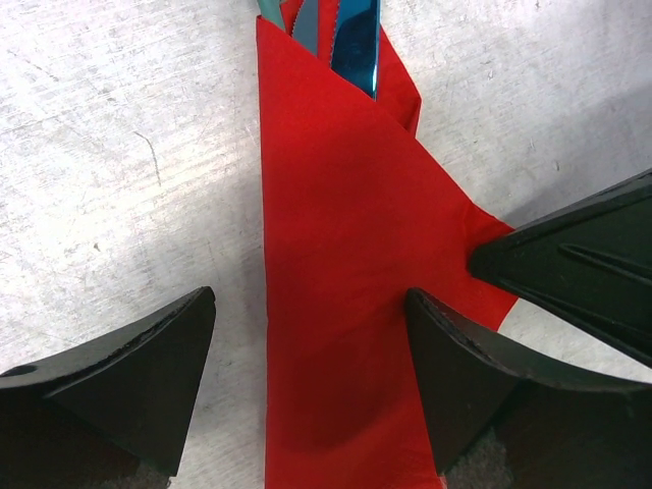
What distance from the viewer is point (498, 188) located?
0.574 feet

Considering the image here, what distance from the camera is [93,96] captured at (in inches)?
5.38

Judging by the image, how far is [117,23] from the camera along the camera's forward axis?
5.33 inches

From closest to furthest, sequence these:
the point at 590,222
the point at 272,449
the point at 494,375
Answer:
the point at 494,375 → the point at 590,222 → the point at 272,449

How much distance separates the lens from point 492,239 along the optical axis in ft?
0.537

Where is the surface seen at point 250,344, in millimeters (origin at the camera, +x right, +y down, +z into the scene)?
(-29, 38, 160)

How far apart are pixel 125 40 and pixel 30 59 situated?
31 millimetres

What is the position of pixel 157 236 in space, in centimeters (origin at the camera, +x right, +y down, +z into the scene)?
(-6.1, -0.4, 14.7)

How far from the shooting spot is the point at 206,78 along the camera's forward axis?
0.472 ft

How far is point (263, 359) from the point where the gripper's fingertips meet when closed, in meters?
0.036

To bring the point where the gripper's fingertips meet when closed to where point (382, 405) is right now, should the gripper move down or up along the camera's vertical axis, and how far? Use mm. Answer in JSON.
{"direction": "down", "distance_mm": 42}

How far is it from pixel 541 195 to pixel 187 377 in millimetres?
164

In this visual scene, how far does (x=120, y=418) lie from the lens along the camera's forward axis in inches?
3.21

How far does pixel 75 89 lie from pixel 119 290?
0.235ft

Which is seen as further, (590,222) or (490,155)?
(490,155)

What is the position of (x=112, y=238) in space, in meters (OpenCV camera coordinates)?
(-0.076, -0.004, 0.144)

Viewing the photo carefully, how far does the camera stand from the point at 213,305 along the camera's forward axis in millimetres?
147

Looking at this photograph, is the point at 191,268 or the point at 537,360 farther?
the point at 191,268

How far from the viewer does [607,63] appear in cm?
17.9

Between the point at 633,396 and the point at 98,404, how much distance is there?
3.23 inches

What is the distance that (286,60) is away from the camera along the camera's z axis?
14.0 cm

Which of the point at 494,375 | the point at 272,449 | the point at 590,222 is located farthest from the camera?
the point at 272,449

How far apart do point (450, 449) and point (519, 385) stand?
0.044m

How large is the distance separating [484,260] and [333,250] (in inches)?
2.48

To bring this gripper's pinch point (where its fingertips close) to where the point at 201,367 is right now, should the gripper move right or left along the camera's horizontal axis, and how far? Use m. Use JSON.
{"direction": "left", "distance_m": 0.036}

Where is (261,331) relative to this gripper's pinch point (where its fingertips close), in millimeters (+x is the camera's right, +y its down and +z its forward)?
(-20, 16, 11)
